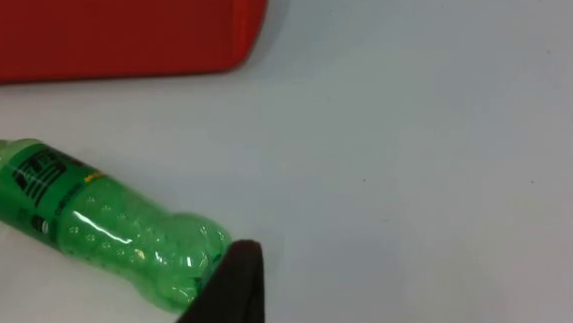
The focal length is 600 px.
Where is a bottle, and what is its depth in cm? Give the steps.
Location: (28, 184)
Edges: (70, 256), (107, 175)
Apparent size = √((107 - 70)² + (256 - 175)²) = 89 px
True size ≈ 5.6 cm
Distance from the camera = focal length × true size / apparent size = 600 × 5.6 / 89 = 37.8 cm
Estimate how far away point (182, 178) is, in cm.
46.7
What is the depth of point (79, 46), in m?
0.559
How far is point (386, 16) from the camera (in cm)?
58.0
